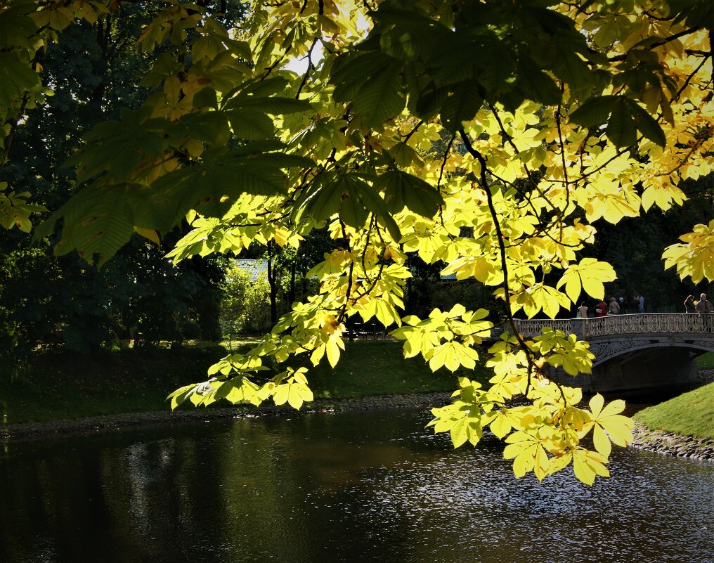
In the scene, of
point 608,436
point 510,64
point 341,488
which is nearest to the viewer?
point 510,64

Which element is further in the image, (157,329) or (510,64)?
(157,329)

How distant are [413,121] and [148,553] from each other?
1009 cm

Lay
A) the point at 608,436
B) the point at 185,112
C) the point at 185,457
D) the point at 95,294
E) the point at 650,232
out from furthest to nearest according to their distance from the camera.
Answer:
the point at 650,232 > the point at 95,294 > the point at 185,457 > the point at 608,436 > the point at 185,112

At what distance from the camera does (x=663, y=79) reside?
7.59 feet

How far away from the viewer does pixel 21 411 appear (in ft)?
75.2

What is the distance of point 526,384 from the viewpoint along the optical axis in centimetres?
366

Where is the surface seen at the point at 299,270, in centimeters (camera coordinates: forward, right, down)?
(3491, -271, -53)

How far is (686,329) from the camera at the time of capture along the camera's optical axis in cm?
2822

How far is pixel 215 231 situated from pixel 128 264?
75.8 ft

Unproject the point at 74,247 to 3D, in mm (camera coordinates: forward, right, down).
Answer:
(1673, -635, -76)

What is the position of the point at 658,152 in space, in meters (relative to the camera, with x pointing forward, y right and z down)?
(3.47, 1.41, -0.60)

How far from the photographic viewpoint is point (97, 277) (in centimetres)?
2444

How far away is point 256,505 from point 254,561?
3.07 m

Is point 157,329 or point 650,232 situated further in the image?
point 650,232

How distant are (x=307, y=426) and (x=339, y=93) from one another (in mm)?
21989

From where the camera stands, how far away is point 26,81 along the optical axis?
247 cm

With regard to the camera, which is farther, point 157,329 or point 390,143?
point 157,329

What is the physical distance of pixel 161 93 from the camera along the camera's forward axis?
98.0 inches

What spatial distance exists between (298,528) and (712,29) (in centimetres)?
1275

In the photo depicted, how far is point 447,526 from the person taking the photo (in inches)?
519

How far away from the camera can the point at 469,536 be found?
41.5 ft

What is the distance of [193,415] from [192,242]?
2231 cm
